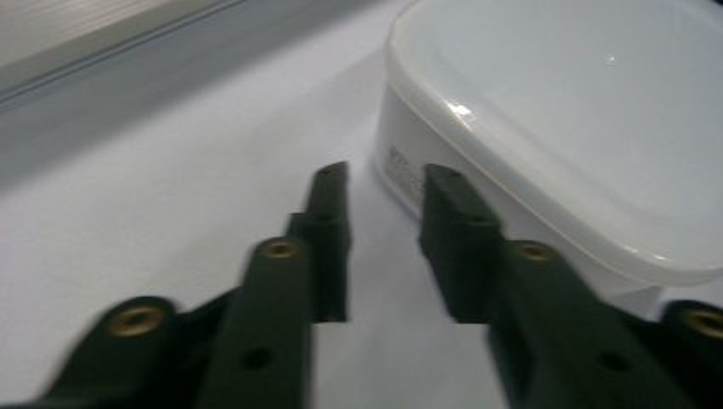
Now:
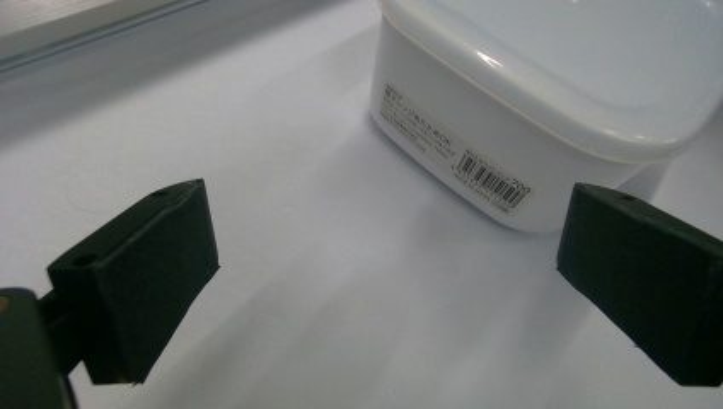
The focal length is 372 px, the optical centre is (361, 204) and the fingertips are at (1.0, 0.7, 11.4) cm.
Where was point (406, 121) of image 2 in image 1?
[413, 186]
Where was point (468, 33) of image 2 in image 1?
[476, 109]
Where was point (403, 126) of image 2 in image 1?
[409, 190]
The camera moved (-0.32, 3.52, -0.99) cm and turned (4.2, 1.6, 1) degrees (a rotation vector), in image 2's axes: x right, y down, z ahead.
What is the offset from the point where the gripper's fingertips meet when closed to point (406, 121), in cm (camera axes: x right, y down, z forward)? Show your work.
Match in image 1: (413, 186)
Lens distortion: small
With the camera's turn undone = (413, 186) rotated by (-4.2, -1.6, -1) degrees = (402, 212)
Disparity in y = 212 − 121 = 91 px
Pixels from centre = 212 − 204 = 8 px
Depth = (focal length × move down − pixels from centre × move ahead) / disparity = (372 × 3.52 − 8 × (-0.99)) / 91 = (1309.44 − (-7.92)) / 91 = 1317.36 / 91 = 14.5 cm
Right of the camera = (x − centre x) × depth / focal length = (406 − 361) × 14.5 / 372 = 1.8 cm
Down from the camera = (y − centre y) × depth / focal length = (121 − 204) × 14.5 / 372 = -3.2 cm
Offset = (right, down, depth) − fingertips = (1.8, -3.2, 14.5) − (1.0, 0.7, 11.4) = (0.8, -3.9, 3.1) cm
Between the fingers? no
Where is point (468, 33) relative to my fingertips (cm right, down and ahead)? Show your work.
Match in image 1: (476, 109)
Lens distortion: small
With the camera's turn undone = (476, 109) rotated by (-4.2, -1.6, -1) degrees = (462, 136)
Disparity in y = 136 − 33 = 103 px
Pixels from centre = 136 − 204 = -68 px
Depth = (focal length × move down − pixels from centre × move ahead) / disparity = (372 × 3.52 − (-68) × (-0.99)) / 103 = (1309.44 − 67.32) / 103 = 1242.12 / 103 = 12.1 cm
Right of the camera = (x − centre x) × depth / focal length = (468 − 361) × 12.1 / 372 = 3.5 cm
Down from the camera = (y − centre y) × depth / focal length = (33 − 204) × 12.1 / 372 = -5.6 cm
Offset = (right, down, depth) − fingertips = (3.5, -5.6, 12.1) − (1.0, 0.7, 11.4) = (2.5, -6.3, 0.7) cm
Between the fingers? no
